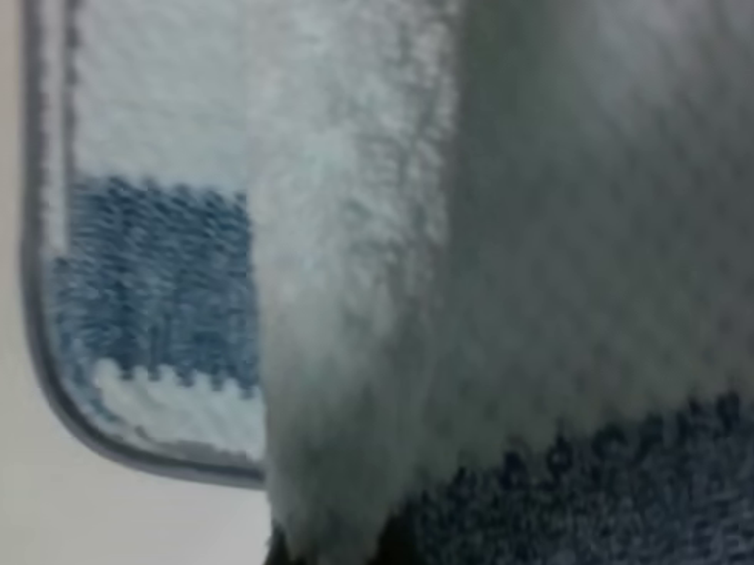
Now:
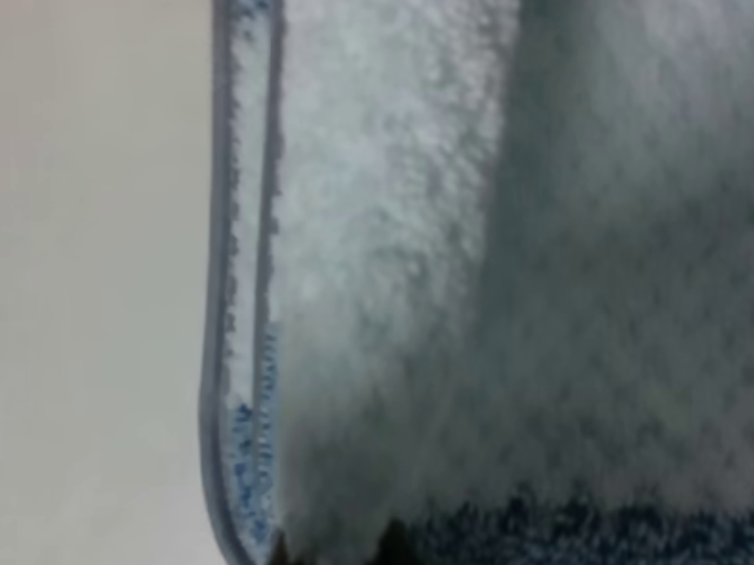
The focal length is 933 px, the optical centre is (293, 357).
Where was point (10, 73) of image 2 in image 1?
out of view
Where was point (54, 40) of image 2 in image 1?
out of view
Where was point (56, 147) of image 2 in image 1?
out of view
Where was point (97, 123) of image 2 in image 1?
out of view
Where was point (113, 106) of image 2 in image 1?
out of view
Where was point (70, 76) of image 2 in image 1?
out of view
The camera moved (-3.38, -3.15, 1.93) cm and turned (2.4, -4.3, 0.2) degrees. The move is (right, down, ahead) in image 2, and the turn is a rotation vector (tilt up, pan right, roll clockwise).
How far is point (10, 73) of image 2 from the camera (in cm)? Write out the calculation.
Match in image 1: out of view, so can't triangulate
Estimated depth ≈ 21.9 cm
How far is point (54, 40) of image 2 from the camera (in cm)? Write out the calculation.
Match in image 1: out of view, so can't triangulate
Estimated depth ≈ 21.3 cm
